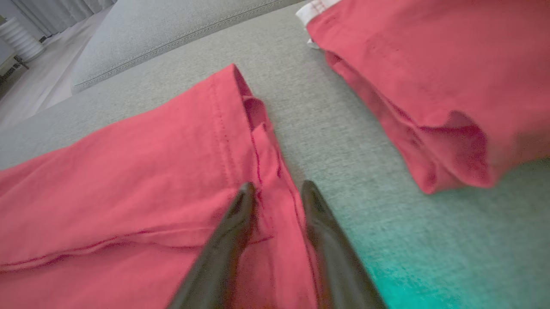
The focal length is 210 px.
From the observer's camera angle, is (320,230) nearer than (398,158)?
Yes

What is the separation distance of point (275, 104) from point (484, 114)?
0.324ft

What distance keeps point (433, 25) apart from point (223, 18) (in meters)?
0.385

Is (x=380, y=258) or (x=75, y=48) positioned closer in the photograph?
(x=380, y=258)

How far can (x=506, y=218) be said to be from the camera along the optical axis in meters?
0.076

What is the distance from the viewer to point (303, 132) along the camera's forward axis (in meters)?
0.117

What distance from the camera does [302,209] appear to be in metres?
0.091

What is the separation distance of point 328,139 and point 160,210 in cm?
9.1

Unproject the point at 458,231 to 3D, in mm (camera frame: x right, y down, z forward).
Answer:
(69, 23, 78)

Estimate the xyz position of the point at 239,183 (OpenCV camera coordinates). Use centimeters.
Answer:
(-1.8, 0.6, 10.2)

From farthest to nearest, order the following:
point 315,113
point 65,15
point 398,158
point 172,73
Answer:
1. point 65,15
2. point 172,73
3. point 315,113
4. point 398,158

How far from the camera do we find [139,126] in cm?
13.3

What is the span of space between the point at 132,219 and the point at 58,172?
0.078 metres

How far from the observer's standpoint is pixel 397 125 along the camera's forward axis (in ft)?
0.321

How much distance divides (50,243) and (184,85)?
13.6 centimetres

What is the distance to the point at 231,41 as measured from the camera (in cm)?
20.7

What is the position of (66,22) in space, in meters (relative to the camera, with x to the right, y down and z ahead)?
(-2.666, -1.909, 2.515)

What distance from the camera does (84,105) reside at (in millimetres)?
221

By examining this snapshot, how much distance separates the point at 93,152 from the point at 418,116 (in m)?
0.178

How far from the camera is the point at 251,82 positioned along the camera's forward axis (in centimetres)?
15.2

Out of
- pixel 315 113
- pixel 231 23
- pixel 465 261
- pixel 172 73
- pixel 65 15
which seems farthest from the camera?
pixel 65 15

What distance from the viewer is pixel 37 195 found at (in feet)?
0.409

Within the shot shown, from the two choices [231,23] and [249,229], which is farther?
[231,23]
